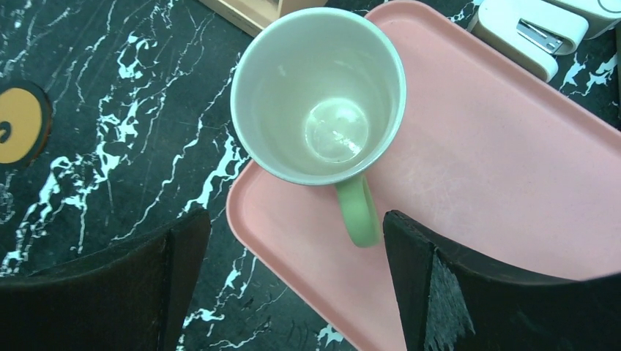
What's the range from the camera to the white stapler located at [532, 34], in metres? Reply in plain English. The estimated depth of the white stapler located at [532, 34] from the camera is 0.202 m.
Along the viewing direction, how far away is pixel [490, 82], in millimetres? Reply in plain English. Looking through the camera, pixel [490, 82] is about 222 mm away.
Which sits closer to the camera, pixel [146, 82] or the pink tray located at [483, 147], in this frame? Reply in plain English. Looking at pixel [146, 82] and the pink tray located at [483, 147], what sits nearer the lens is the pink tray located at [483, 147].
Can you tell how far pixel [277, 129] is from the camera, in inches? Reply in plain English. Pixel [277, 129] appears at a camera distance of 7.2 in.
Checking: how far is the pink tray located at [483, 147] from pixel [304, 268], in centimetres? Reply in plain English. The vector from the pink tray located at [483, 147] to pixel [304, 268] has a length of 15.8 cm.
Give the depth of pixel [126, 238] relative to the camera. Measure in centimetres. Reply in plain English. Pixel [126, 238] is at a depth of 27.9 cm.
